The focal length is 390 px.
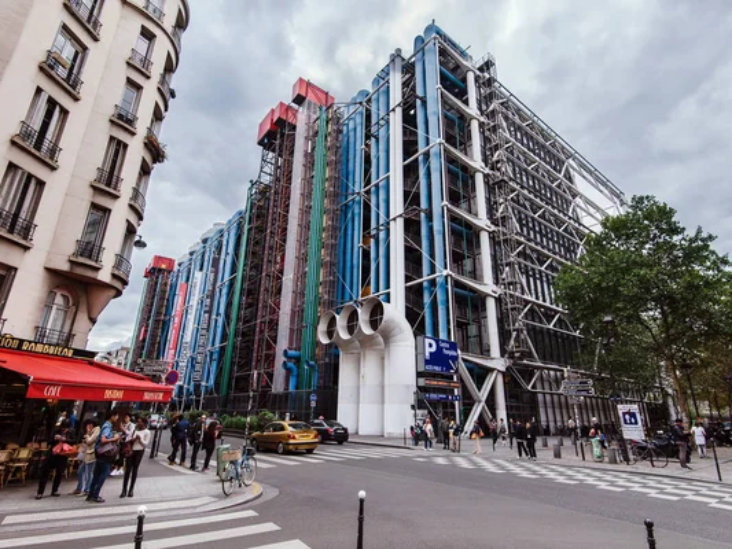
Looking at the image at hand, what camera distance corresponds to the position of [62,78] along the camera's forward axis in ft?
45.4

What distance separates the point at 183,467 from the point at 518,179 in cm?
4271

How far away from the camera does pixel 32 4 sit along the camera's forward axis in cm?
1317

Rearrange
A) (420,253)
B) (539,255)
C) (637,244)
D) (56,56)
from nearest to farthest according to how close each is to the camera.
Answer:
(56,56) < (637,244) < (420,253) < (539,255)

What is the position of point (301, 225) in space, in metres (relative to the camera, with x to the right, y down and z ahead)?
(-7.23, -5.46, 43.56)

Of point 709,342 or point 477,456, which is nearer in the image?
point 477,456

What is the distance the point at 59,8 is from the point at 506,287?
34055 mm

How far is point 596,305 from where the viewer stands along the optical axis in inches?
1160

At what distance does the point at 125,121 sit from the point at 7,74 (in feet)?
13.8

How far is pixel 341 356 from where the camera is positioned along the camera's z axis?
31.6 metres

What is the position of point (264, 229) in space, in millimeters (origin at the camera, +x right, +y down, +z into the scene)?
(-14195, -6233, 54283)

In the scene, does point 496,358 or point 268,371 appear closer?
point 496,358

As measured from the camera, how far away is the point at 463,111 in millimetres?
38806

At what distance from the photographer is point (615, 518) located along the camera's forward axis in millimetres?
7865

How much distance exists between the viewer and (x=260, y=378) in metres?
40.4

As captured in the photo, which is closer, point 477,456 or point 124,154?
point 124,154

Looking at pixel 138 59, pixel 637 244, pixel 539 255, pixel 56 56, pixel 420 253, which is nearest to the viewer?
pixel 56 56

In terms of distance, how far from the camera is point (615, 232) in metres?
28.9

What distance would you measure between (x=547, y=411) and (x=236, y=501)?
36129mm

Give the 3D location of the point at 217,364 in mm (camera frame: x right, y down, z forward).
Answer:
(-20954, 12708, 54848)

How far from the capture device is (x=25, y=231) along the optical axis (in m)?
12.5

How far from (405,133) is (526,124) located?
68.8 ft

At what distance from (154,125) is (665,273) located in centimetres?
3150
